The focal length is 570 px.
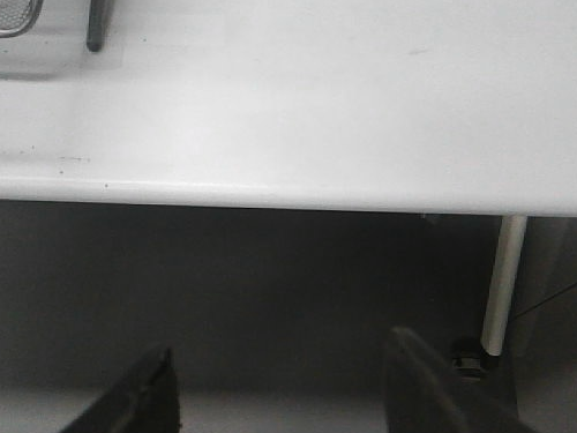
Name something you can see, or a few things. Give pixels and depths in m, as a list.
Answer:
- white tabletop (368, 99): 0.422 m
- table leg (506, 285): 0.967 m

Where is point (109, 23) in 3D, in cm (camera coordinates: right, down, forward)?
(-13.7, -14.7, 43.6)

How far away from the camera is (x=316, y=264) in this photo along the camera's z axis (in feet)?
3.871

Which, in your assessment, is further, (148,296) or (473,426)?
(148,296)

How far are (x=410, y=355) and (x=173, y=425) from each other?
0.151ft

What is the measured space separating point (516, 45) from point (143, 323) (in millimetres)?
888

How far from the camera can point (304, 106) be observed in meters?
0.417

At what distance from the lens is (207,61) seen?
0.428 metres

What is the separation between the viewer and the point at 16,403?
1.060 metres

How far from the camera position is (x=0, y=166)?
1.268 feet

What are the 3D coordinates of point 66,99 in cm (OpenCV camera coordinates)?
(-16.0, -8.4, 40.9)

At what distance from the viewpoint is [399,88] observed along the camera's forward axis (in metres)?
0.427

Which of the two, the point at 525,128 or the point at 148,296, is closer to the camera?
the point at 525,128

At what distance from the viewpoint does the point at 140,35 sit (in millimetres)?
434

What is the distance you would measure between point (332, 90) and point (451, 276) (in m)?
0.848

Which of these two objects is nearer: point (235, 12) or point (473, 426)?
point (473, 426)

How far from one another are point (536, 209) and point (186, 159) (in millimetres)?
245

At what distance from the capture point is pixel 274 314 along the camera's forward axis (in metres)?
1.140
